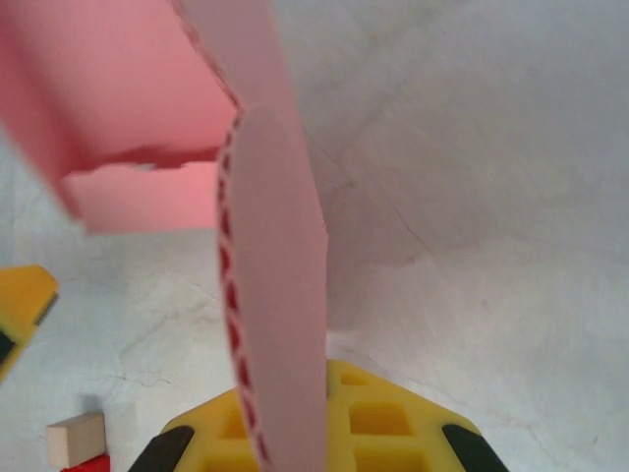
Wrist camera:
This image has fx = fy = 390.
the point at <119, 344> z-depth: 30.9 centimeters
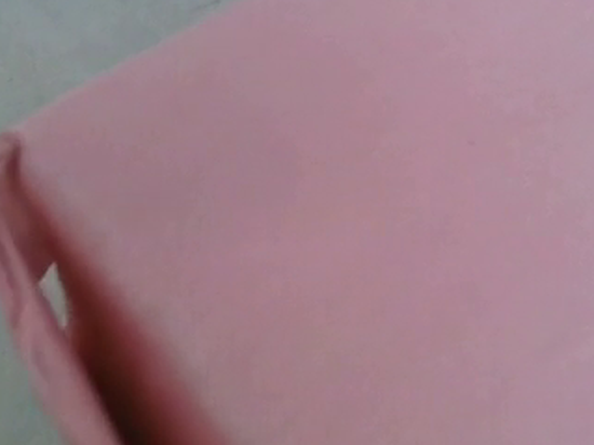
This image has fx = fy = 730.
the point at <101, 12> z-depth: 14.1 centimeters
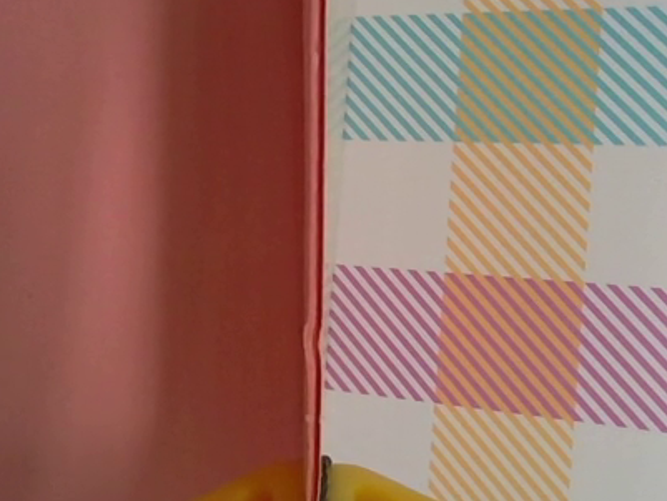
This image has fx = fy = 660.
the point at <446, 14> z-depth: 44.8 centimeters
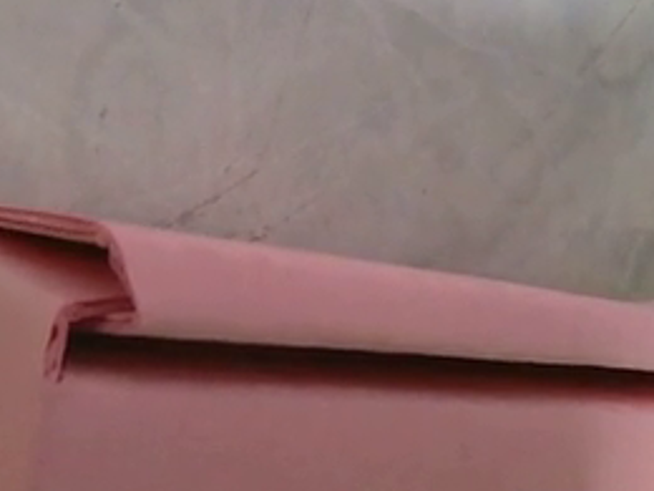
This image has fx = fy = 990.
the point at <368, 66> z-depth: 11.8 centimeters
